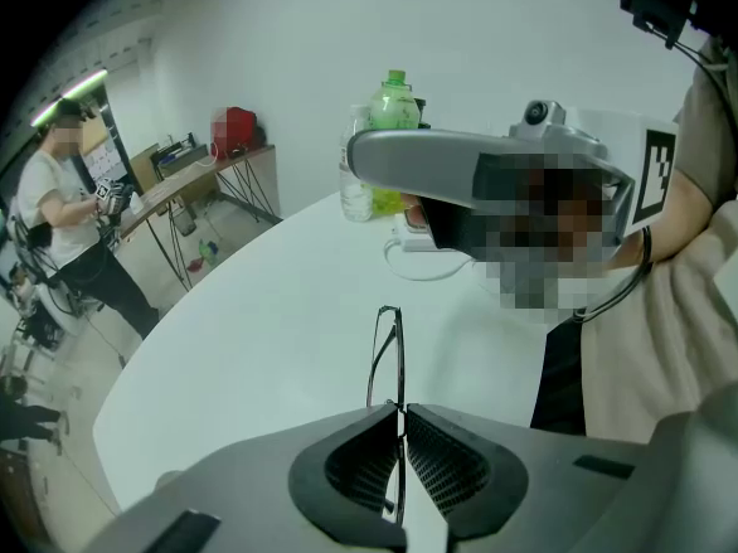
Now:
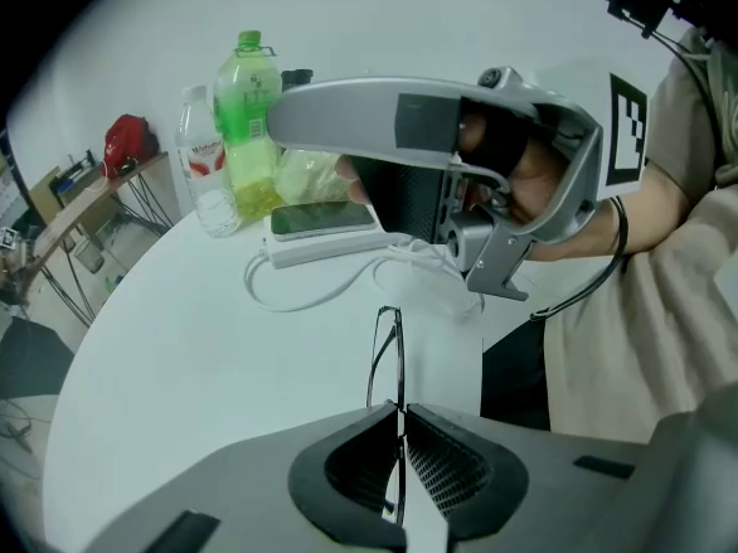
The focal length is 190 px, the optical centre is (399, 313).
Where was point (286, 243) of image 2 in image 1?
[415, 234]
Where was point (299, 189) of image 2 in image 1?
hidden
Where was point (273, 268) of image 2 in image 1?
[402, 251]
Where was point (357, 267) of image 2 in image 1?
[461, 261]
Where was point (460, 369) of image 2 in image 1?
[530, 345]
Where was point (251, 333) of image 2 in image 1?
[389, 288]
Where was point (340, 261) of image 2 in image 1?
[449, 254]
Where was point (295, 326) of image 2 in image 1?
[421, 290]
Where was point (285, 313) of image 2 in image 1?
[413, 280]
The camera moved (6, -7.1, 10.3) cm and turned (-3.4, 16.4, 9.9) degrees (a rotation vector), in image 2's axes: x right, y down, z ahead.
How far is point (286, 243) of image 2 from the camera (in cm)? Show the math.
Same point in image 1: (415, 234)
Lens distortion: too large to triangulate
Estimated depth: about 22.7 cm
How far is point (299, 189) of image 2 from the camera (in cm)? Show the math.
Same point in image 1: hidden, so can't triangulate
Estimated depth: about 24.0 cm
